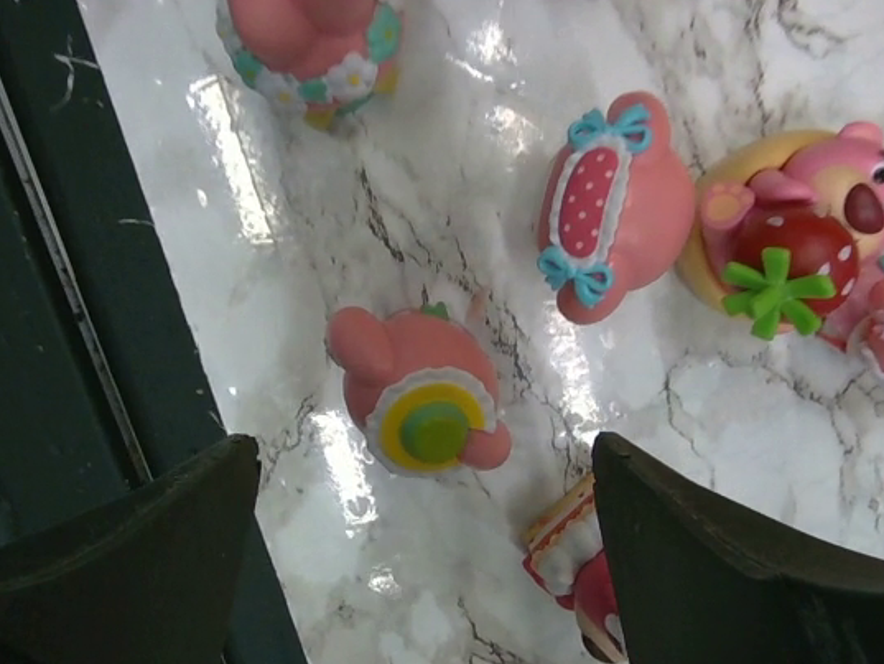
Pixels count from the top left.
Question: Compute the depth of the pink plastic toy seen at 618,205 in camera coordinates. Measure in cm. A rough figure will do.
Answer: 15 cm

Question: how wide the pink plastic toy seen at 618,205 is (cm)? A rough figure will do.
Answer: 4 cm

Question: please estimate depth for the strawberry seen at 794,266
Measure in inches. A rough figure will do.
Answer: 6 in

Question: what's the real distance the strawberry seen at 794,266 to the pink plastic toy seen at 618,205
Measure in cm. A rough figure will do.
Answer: 5 cm

